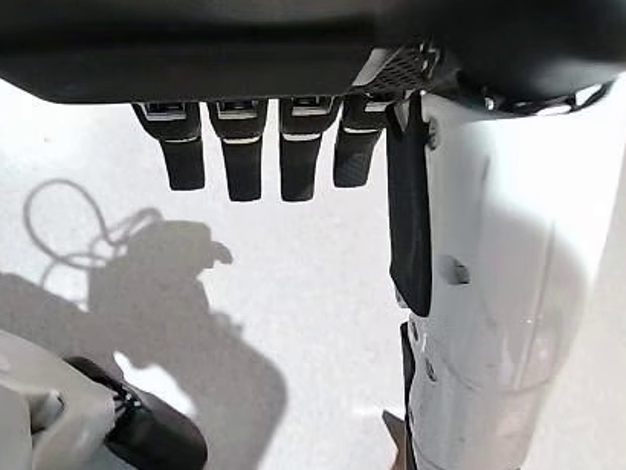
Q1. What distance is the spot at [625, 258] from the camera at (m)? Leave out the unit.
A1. 0.769

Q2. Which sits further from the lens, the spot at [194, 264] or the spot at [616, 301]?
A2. spot at [616, 301]

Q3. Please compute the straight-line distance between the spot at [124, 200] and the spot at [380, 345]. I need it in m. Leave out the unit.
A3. 0.339

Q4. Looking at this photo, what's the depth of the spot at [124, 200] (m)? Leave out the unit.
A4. 0.528

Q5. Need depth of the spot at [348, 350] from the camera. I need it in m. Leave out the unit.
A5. 0.580

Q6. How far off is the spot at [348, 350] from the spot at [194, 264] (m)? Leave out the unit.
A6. 0.203

